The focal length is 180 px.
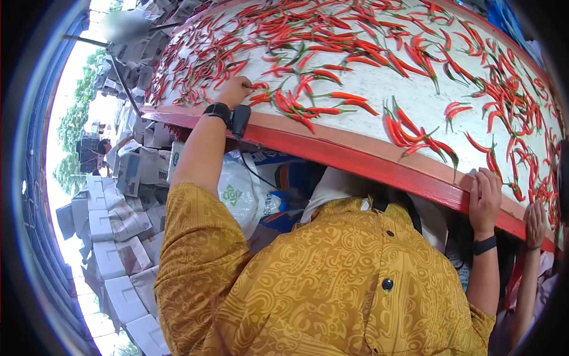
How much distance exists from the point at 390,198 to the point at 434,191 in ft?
0.427

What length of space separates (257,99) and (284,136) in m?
0.134

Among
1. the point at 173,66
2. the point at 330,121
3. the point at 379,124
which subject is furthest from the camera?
the point at 173,66

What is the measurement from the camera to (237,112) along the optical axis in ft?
1.123

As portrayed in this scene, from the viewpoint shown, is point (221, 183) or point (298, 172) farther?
point (298, 172)

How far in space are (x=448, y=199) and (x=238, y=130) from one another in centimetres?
43.8

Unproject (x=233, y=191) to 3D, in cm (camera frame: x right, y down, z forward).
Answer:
(-16.3, 2.8, 46.0)

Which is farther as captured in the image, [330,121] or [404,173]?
[330,121]

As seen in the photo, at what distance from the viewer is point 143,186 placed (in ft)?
4.663

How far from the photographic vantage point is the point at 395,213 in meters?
0.345

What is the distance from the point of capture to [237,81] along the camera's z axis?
0.366m

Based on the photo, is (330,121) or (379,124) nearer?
(379,124)

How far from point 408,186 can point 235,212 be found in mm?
412

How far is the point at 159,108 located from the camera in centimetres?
64.4

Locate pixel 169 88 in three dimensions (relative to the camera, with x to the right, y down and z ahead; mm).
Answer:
(-590, -428, 615)

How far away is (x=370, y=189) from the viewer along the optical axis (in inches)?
17.42

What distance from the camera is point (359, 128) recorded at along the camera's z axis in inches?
13.47

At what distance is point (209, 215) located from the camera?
0.221 metres

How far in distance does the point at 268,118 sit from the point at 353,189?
28.1cm

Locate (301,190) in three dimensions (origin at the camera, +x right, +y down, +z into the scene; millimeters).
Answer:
(25, 43, 841)

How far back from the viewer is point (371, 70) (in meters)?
0.326

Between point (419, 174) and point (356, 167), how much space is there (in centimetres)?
12.4

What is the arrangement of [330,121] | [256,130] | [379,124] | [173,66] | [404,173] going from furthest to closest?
[173,66] > [256,130] > [330,121] > [379,124] > [404,173]
